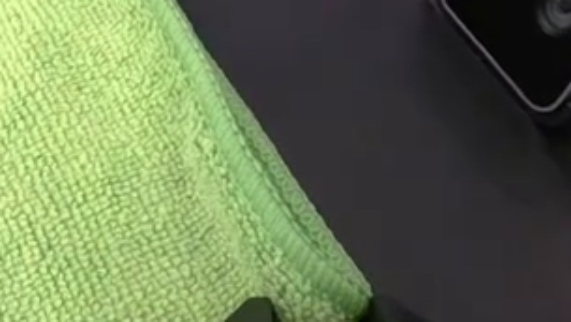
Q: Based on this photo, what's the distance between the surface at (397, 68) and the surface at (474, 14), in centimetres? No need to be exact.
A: 2
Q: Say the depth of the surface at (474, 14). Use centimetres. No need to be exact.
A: 14
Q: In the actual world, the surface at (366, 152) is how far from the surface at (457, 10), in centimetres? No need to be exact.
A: 4
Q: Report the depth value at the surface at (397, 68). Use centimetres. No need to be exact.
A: 14
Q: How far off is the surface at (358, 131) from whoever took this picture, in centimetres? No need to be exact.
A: 14
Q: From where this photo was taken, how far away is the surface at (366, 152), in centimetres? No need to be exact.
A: 13
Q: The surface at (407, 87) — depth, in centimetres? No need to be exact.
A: 14
